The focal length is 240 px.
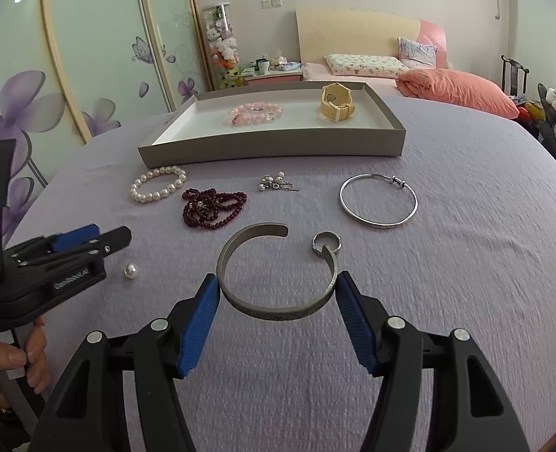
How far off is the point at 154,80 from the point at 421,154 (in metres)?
1.514

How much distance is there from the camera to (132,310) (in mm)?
151

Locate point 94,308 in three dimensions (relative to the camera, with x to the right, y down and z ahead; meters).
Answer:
(-0.159, 0.074, 0.151)

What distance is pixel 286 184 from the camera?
0.226 metres

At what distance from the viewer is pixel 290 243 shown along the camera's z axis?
7.07 inches

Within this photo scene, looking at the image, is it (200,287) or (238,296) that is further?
(238,296)

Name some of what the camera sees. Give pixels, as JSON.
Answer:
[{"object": "silver bangle", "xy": [375, 222]}, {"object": "ring", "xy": [315, 242]}, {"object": "grey cuff bracelet", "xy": [275, 312]}]

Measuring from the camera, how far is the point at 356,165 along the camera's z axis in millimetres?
234

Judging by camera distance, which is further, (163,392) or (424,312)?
(424,312)

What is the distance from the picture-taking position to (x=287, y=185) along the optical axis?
0.736ft

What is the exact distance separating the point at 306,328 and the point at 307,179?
142 mm

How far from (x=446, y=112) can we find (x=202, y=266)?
48.8cm

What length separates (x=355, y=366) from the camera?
11.5 cm

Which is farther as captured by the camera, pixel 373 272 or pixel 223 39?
pixel 223 39

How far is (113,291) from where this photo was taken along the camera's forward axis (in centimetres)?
16.2

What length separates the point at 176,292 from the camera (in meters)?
0.159

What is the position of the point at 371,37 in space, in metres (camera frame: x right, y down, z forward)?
(0.837, -1.666, 1.484)

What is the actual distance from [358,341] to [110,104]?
1.253m
